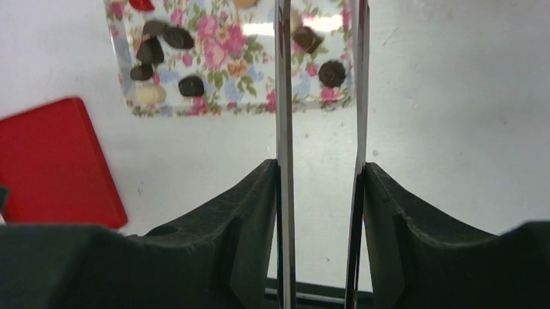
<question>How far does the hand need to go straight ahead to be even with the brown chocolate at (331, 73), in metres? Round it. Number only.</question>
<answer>0.18</answer>
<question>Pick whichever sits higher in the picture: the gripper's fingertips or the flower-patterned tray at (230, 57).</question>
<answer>the flower-patterned tray at (230, 57)</answer>
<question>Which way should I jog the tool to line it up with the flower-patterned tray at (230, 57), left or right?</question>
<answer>left</answer>
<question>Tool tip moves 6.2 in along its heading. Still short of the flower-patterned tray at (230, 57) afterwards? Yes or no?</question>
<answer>yes</answer>
